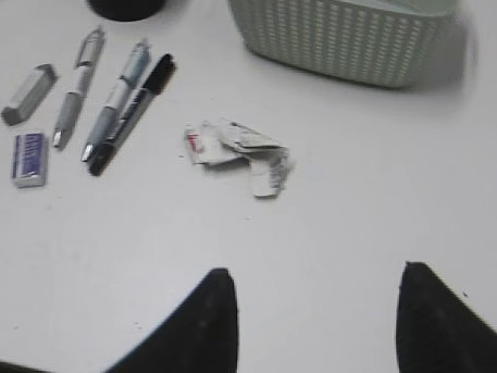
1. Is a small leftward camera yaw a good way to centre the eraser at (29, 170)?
yes
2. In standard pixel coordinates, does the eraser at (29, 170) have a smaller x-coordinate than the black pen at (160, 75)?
yes
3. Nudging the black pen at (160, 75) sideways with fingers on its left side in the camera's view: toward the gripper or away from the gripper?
toward the gripper
